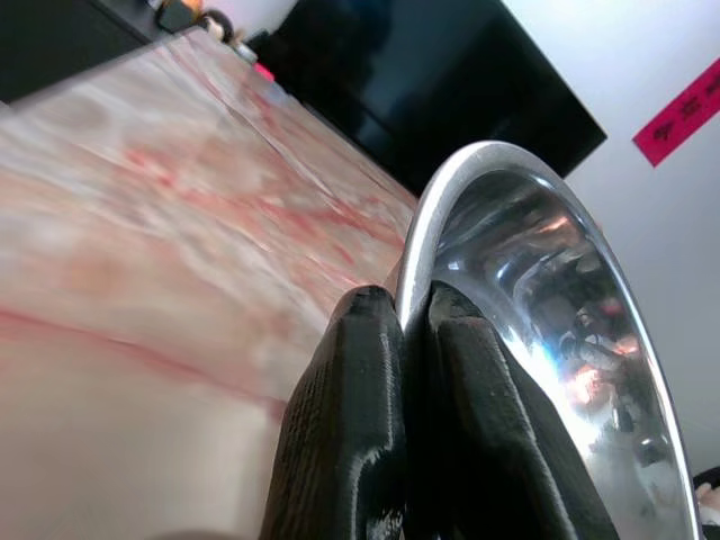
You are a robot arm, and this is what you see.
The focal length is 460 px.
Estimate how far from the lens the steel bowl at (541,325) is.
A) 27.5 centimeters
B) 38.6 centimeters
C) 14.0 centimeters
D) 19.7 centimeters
D
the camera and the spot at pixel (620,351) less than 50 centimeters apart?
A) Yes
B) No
A
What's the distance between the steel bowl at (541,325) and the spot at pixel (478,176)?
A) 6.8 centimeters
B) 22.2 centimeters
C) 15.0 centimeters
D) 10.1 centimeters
D
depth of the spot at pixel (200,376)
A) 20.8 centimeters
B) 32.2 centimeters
A
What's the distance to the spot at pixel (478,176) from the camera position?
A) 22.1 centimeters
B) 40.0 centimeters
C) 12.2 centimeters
C
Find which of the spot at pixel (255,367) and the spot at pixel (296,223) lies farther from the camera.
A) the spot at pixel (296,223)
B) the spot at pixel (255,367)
A
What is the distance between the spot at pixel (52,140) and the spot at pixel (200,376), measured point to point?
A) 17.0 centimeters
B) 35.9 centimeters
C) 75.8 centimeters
A
